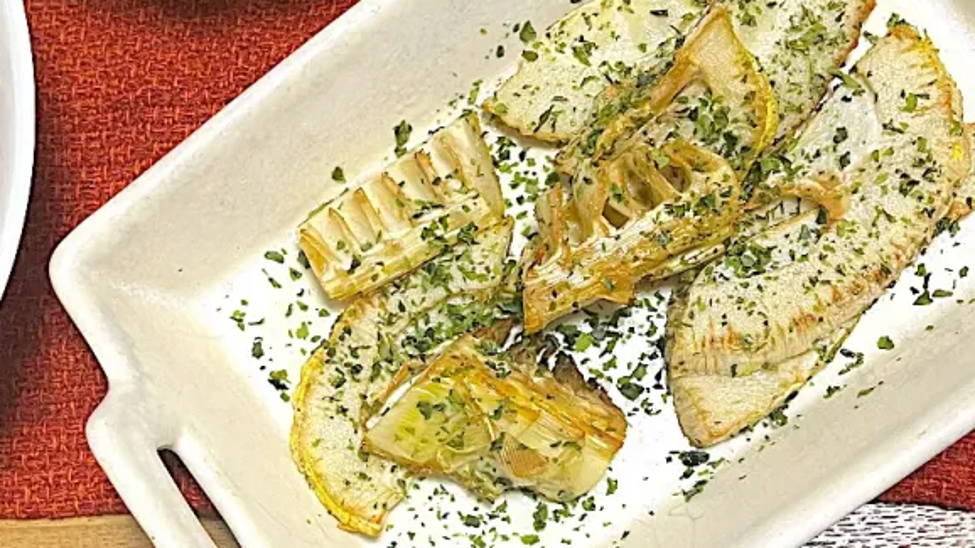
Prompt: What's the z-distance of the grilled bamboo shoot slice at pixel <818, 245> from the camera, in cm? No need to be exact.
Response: 50 cm

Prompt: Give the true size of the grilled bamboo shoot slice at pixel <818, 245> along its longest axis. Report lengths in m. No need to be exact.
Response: 0.10 m

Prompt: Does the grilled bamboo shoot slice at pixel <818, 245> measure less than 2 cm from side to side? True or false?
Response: false

